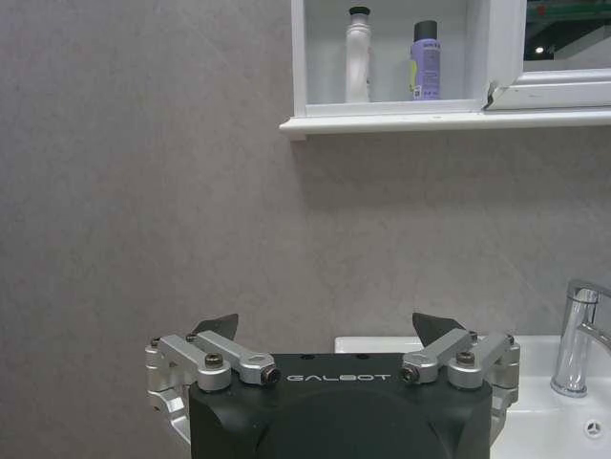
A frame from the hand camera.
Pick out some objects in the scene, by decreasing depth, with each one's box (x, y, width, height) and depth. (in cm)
silver faucet: [551, 279, 60, 119]; 62.0 cm
white sink: [335, 337, 276, 122]; 58.5 cm
white bottle: [346, 7, 25, 96]; 56.6 cm
purple bottle: [410, 20, 30, 80]; 56.0 cm
white wall cabinet: [280, 0, 331, 140]; 52.7 cm

